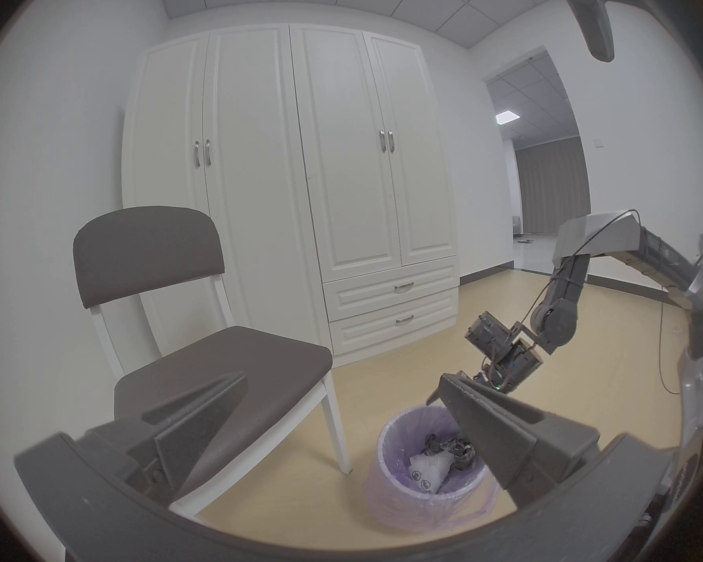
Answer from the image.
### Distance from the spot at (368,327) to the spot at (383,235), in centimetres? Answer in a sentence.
I'd say 44.4cm.

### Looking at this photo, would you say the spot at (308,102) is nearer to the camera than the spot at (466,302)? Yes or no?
yes

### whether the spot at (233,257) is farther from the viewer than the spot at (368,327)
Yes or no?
no

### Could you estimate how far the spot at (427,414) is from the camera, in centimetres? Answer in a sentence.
It's roughly 42.1cm from the lens.

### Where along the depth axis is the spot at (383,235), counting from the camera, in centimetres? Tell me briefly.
92.7cm or so.

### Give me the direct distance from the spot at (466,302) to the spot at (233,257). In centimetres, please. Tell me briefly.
Estimated: 161.2cm.

